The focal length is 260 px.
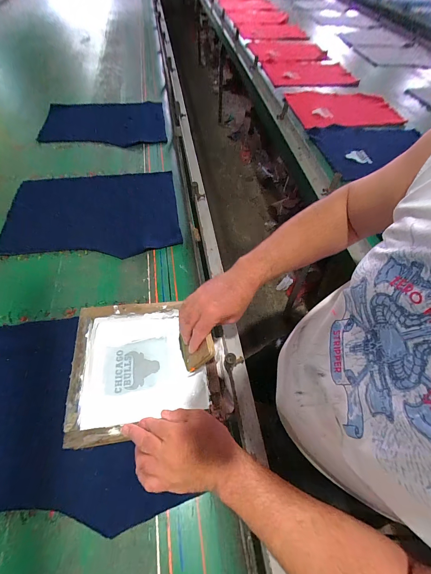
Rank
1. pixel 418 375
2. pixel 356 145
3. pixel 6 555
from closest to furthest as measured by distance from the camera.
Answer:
pixel 418 375
pixel 6 555
pixel 356 145

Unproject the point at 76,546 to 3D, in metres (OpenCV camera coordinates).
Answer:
(-0.197, 0.369, 0.369)

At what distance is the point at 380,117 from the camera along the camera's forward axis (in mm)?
1097

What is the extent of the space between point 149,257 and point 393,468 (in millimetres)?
594

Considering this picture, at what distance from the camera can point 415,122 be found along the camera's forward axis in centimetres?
109.9

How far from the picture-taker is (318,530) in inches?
11.51

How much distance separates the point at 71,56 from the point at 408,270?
6.707 feet

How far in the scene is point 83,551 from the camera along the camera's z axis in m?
0.367

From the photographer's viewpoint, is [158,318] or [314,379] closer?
[314,379]

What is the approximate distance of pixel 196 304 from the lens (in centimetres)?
44.2

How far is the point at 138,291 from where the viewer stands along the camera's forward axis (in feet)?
2.036

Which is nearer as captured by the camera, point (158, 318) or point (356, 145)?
point (158, 318)

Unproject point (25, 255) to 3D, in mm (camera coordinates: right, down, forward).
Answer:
(-477, -78, 652)

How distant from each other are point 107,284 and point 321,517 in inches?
22.62

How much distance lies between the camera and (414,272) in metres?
0.249

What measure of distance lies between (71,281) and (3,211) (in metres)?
0.359

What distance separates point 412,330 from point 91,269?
638mm

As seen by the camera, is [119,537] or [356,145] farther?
[356,145]

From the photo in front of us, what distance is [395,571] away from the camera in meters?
0.264

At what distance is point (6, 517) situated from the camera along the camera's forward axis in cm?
38.6

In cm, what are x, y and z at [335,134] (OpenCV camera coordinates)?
(48.0, -61.1, 103.8)

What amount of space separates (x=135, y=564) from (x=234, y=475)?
0.200 metres

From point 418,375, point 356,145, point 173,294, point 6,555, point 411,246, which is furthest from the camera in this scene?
point 356,145
